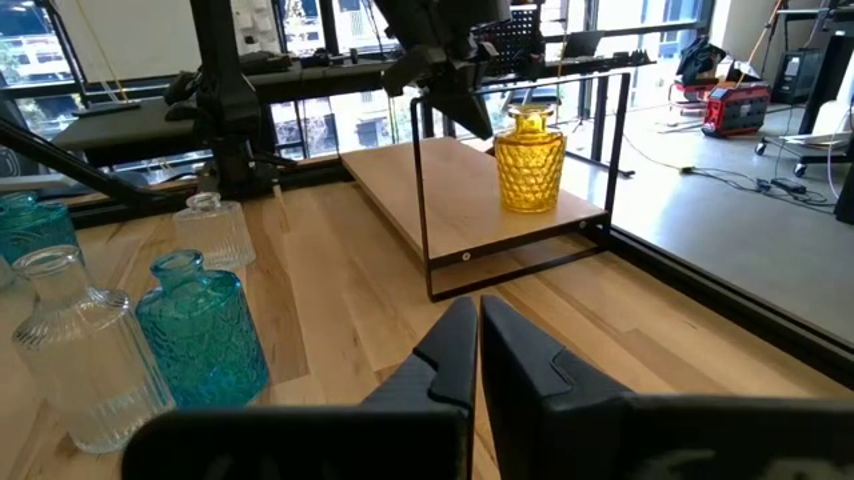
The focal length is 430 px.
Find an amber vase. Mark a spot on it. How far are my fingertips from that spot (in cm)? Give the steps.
Where the fingertips would meet: pixel (478, 314), depth: about 10.9 cm
Amber vase: pixel (531, 159), depth: about 43.3 cm
Forward = object depth - fingertip depth = 43.3 - 10.9 = 32.4 cm
Right of the fingertips: about 8.5 cm
Down from the fingertips: about -10.0 cm
Total distance = sqrt(forward^2 + right^2 + down^2) = sqrt(32.4^2 + 8.5^2 + (-10.0)^2) = 35.0 cm
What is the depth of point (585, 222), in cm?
43.4
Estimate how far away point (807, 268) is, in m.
1.93
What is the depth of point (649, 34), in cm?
441.3
